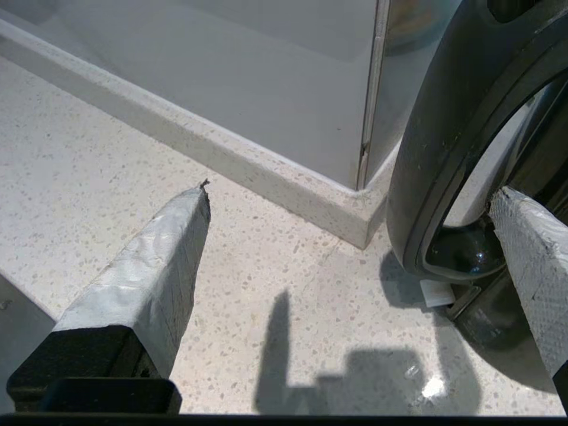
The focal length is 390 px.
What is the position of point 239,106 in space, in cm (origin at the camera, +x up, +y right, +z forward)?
(7.5, -3.0, 27.6)

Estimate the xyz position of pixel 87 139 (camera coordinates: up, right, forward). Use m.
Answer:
(0.069, -0.183, 0.376)

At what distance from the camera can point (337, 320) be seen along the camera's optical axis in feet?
0.840

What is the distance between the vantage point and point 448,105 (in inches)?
4.51

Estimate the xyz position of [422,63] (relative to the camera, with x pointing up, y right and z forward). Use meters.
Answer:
(0.096, 0.089, 0.239)

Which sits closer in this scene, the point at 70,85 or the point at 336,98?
the point at 336,98

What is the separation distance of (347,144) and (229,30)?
9.5cm

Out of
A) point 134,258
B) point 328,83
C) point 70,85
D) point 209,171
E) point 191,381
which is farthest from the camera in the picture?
point 70,85

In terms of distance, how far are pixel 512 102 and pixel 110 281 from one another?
0.110 metres

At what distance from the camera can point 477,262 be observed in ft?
0.562

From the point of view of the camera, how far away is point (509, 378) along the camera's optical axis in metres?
0.224

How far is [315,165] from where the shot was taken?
27.1 centimetres

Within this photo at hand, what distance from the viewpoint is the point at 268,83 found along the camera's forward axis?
239 mm

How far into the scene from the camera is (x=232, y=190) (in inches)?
12.91

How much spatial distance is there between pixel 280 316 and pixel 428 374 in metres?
0.101

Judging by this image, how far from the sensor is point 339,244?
290mm

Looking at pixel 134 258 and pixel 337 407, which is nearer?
pixel 134 258

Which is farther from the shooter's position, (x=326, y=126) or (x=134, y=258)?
(x=326, y=126)

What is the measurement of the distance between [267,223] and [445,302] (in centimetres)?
14.5

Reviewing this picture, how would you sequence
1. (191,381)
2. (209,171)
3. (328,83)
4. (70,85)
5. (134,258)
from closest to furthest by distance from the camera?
(134,258), (328,83), (191,381), (209,171), (70,85)

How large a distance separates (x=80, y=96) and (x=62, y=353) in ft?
1.309

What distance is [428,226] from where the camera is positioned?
14.4cm
